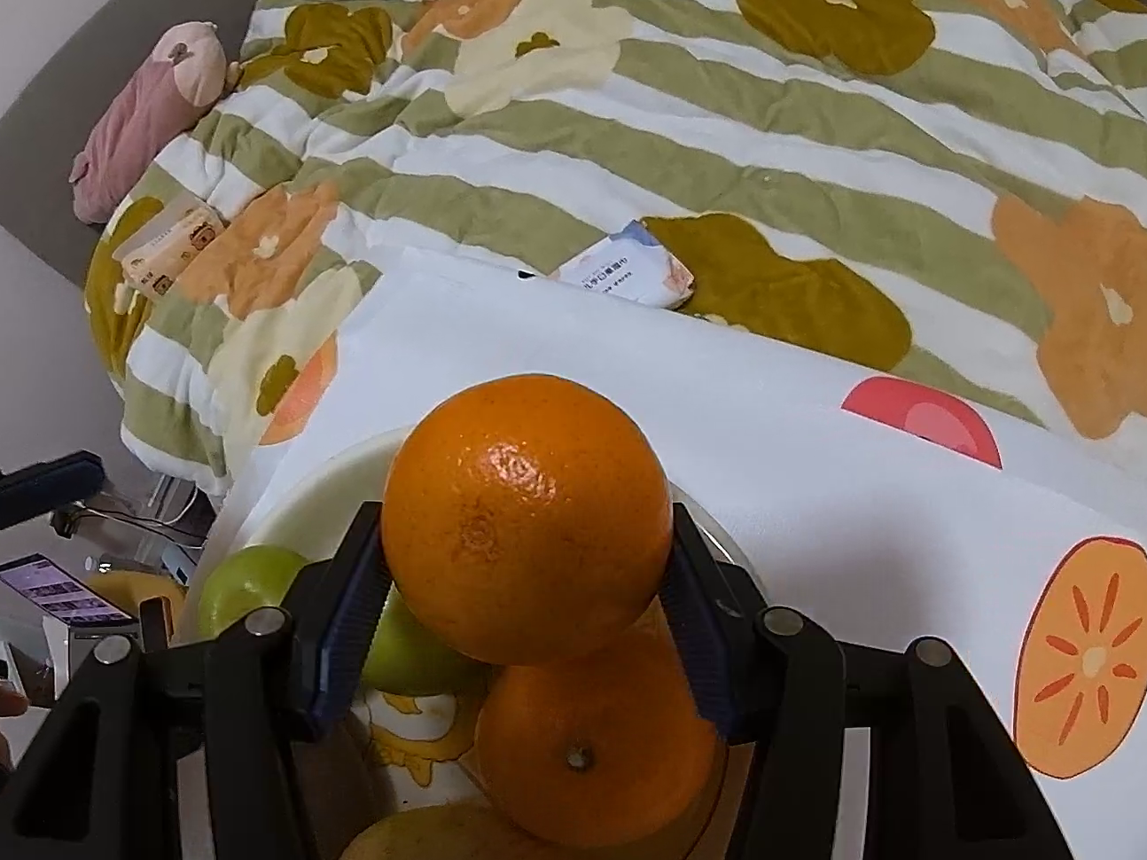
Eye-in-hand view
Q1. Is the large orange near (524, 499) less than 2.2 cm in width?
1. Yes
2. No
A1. 2

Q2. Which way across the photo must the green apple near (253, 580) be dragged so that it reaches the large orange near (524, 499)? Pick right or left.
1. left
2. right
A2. 2

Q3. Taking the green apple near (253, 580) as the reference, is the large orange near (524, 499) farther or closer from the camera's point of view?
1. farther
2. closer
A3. 2

